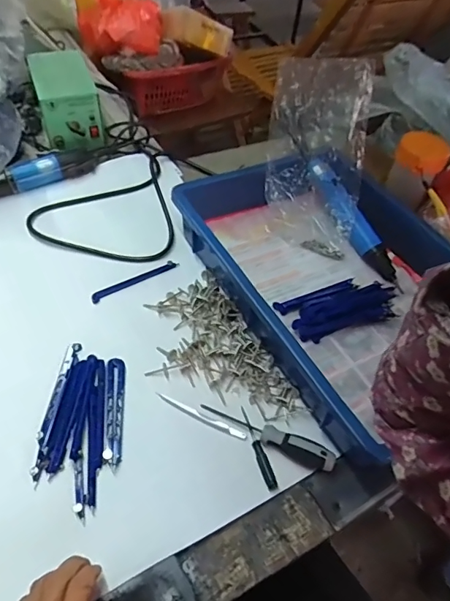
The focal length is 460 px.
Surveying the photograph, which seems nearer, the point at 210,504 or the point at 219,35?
the point at 210,504

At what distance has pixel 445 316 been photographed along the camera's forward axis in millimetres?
218

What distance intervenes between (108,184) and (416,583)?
0.999m

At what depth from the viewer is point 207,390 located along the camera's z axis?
0.522 metres

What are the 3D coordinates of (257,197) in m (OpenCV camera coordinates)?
(0.051, -0.160, 0.715)

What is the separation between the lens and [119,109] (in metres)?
0.939

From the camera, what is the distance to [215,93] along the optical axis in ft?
4.399

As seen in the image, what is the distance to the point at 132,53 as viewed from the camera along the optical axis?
3.372ft

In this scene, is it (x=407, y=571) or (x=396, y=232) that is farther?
(x=407, y=571)

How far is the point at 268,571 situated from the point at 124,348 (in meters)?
0.278

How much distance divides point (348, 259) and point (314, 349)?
0.172 metres

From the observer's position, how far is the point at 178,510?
0.454 metres

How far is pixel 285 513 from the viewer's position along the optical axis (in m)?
0.445

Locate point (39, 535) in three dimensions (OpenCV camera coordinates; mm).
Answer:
(-167, 211, 412)

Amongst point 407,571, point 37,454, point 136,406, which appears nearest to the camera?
point 37,454

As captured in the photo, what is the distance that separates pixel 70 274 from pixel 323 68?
1.440ft

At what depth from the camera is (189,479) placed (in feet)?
1.558

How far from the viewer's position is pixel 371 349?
1.858 feet

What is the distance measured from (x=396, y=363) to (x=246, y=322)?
0.315 metres

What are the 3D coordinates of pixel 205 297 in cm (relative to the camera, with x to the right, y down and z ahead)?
(-2.5, -0.3, 60.3)

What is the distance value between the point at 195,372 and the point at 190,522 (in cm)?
15.8

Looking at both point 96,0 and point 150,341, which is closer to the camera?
point 150,341

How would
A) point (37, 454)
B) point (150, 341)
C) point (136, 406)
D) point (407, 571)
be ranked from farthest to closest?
point (407, 571) → point (150, 341) → point (136, 406) → point (37, 454)
